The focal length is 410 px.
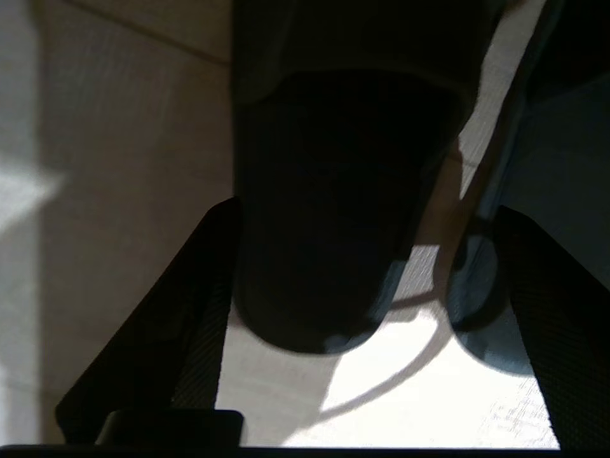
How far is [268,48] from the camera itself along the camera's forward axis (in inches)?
6.28

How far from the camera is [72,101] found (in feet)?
0.564

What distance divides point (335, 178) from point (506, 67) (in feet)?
0.273

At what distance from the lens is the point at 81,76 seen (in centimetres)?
16.9

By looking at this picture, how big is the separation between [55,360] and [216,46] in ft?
0.566

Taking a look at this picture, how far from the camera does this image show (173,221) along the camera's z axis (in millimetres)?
188

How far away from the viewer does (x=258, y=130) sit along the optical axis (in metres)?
0.173

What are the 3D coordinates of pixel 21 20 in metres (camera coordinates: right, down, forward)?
(-0.106, -0.078, 0.162)

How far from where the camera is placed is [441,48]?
155 millimetres

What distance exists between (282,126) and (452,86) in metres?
0.070

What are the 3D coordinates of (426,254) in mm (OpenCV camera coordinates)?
(57, 12, 189)

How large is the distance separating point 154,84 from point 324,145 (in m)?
0.072

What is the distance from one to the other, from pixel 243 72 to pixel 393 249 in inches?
3.92

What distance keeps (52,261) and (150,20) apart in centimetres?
11.6

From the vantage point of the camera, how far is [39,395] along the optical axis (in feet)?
0.734

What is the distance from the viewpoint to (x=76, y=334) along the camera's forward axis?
210 mm

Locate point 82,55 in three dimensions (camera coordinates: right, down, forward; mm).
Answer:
(-86, -68, 166)

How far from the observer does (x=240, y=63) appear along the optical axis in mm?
163
